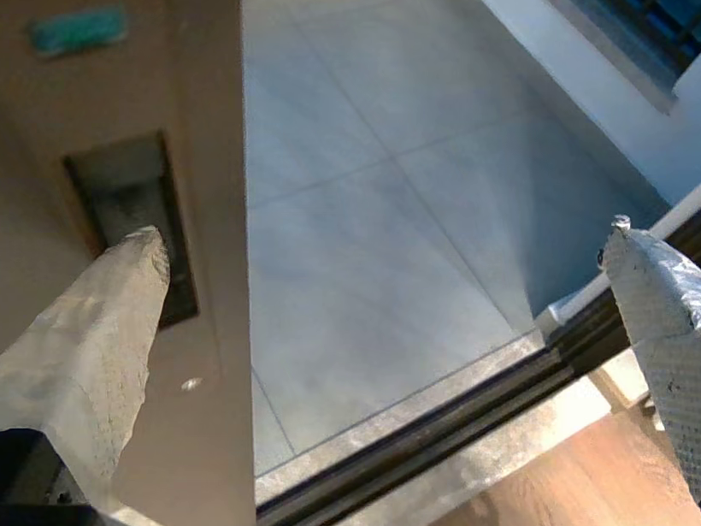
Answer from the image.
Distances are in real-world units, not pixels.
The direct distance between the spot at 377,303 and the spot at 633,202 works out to 2.8 ft.
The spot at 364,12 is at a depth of 6.0 ft.
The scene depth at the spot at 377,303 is 4.3 ft.
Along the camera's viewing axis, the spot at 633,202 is 5.2 ft out.
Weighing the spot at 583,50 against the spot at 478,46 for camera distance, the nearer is the spot at 583,50.
